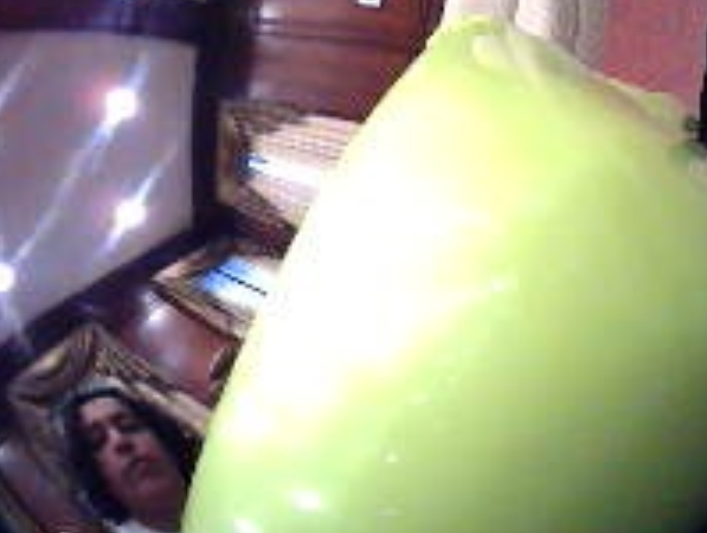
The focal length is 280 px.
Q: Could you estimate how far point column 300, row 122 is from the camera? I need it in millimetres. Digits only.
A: 3120
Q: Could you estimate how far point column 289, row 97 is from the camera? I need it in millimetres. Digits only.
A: 3048
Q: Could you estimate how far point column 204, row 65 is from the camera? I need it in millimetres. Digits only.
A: 3116
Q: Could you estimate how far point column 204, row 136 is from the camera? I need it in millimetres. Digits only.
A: 3667
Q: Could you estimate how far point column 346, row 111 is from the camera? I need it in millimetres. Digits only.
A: 2935
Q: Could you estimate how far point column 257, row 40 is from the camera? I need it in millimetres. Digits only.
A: 2749
